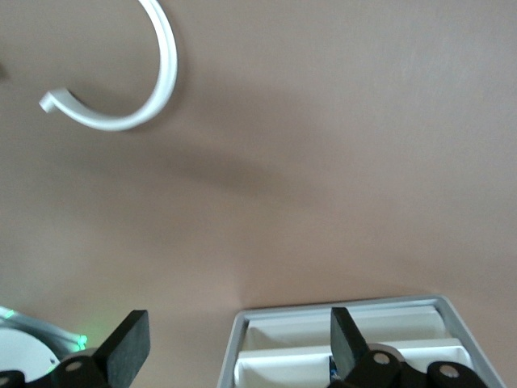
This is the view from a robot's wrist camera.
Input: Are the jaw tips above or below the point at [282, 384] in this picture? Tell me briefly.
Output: In the picture, the jaw tips are above the point at [282, 384].
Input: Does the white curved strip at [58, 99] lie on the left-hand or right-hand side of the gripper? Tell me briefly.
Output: Easy: left.
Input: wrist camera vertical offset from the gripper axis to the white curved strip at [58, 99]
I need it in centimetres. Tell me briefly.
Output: Should be 15.6 centimetres up.
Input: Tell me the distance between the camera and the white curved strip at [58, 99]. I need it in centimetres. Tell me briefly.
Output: 34.7 centimetres.
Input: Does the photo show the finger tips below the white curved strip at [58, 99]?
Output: Yes.
